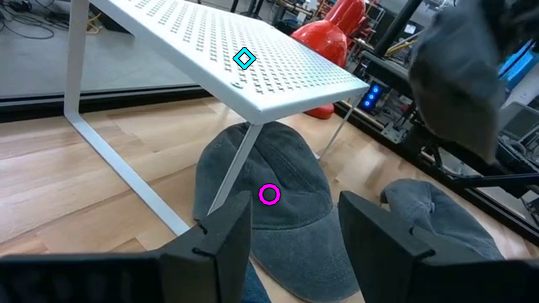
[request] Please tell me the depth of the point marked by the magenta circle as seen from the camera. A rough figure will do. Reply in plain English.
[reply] The distance between the lens and the point marked by the magenta circle is 27 cm.
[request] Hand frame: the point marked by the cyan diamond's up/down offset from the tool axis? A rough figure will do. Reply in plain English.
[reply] In the eye-in-hand camera, the up/down gap between the gripper's aim and the point marked by the cyan diamond is 5 cm up.
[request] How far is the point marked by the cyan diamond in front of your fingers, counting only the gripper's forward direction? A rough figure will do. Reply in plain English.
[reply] The point marked by the cyan diamond lies ahead of the gripper tips, along the gripper axis, by 15 cm.
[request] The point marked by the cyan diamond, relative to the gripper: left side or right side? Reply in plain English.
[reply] To center on the point marked by the cyan diamond, the arm must translate left.
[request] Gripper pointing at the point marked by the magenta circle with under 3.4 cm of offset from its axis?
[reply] no
